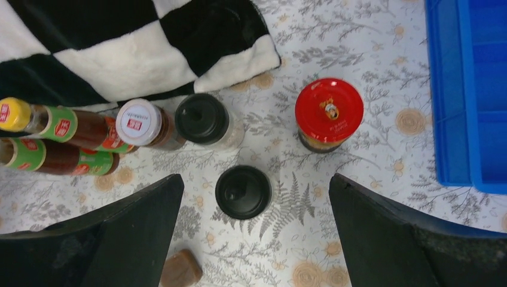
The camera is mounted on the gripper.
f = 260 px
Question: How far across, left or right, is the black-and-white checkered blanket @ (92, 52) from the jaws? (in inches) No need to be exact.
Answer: Should be 8 in to the left.

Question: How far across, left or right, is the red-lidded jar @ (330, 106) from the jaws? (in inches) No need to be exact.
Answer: Should be 3 in to the right.

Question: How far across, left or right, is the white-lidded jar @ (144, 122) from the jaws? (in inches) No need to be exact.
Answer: Should be 6 in to the left.

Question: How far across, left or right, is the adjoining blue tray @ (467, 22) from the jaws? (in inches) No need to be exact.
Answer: Should be 9 in to the right.

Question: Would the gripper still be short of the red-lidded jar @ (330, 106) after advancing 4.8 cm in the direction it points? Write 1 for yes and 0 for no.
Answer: 1

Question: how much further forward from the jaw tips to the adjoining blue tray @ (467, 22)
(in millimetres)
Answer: Still 207 mm.

